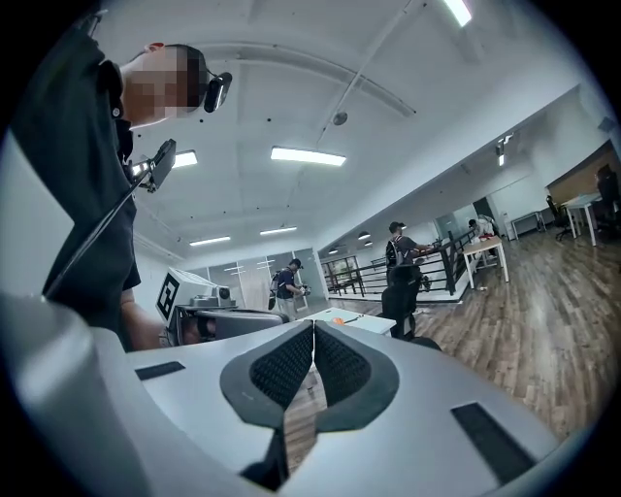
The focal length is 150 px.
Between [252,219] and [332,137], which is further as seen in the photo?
[252,219]

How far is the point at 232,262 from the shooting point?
184.51 inches

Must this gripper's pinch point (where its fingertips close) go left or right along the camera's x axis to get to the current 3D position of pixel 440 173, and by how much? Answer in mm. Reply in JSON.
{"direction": "right", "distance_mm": 2061}

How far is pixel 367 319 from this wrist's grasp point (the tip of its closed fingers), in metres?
1.095

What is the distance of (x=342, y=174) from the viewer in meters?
3.659

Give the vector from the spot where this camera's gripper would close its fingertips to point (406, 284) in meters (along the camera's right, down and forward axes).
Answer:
(0.717, 0.237, 0.898)

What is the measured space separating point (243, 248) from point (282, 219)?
1786 mm

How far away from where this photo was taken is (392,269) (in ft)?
3.313

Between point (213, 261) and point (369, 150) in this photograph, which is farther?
point (213, 261)

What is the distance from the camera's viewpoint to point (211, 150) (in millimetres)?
2013

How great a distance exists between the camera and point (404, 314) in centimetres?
107.7

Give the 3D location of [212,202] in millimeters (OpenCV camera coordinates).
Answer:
(-2645, -1180, 3321)

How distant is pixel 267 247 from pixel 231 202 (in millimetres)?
2083

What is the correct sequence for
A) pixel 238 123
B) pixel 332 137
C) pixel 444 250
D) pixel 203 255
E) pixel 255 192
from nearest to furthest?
pixel 238 123
pixel 444 250
pixel 332 137
pixel 255 192
pixel 203 255

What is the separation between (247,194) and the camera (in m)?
3.540

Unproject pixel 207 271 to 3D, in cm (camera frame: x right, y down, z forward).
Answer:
(-363.7, 81.8, 433.1)

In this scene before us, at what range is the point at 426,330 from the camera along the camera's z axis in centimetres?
154.0

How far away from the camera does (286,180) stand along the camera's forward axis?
343.4 centimetres

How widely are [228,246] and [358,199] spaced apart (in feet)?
14.717

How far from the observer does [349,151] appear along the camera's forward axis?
2931 millimetres

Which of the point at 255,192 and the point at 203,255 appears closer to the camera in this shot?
the point at 255,192

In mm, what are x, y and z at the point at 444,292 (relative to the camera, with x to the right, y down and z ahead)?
(2522, 874, 2202)

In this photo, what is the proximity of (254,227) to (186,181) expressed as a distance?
2914 mm

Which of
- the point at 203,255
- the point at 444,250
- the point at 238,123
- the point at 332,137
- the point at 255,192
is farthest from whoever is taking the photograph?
the point at 203,255

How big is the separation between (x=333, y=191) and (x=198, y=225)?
447.4 cm

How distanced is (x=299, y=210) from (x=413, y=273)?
4529mm

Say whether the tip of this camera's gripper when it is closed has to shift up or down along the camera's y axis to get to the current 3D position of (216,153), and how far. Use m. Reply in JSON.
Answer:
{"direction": "up", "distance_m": 1.765}
